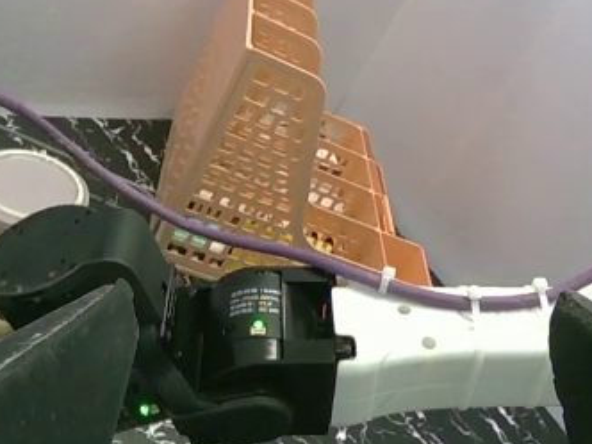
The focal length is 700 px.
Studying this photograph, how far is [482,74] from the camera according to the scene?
0.990 metres

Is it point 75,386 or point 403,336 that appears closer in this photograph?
point 75,386

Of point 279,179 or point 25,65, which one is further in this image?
point 25,65

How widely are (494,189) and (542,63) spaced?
187mm

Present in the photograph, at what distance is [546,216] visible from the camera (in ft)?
3.018

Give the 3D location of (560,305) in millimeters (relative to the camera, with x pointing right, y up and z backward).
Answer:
(54, -17, -139)

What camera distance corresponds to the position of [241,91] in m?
0.643

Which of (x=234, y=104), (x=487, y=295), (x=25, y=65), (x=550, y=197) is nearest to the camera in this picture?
(x=487, y=295)

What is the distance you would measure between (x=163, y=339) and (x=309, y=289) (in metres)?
0.076

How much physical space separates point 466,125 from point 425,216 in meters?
0.157

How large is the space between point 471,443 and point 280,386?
537 mm

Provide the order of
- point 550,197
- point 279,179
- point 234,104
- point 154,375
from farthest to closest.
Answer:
point 550,197
point 279,179
point 234,104
point 154,375

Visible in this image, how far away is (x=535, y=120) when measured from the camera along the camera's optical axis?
925 mm

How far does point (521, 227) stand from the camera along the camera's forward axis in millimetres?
950

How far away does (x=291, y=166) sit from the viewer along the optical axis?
69.5 cm

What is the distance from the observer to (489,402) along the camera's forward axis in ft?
1.161

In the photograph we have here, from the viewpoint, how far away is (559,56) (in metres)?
0.895

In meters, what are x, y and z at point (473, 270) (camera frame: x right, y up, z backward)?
(0.262, -0.071, -1.015)

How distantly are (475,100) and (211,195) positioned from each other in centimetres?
47.2

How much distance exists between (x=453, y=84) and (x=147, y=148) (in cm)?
45.5

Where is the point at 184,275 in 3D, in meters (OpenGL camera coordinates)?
(-0.121, -0.058, -0.779)

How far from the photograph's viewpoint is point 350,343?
0.327m

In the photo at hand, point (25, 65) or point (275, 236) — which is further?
point (25, 65)
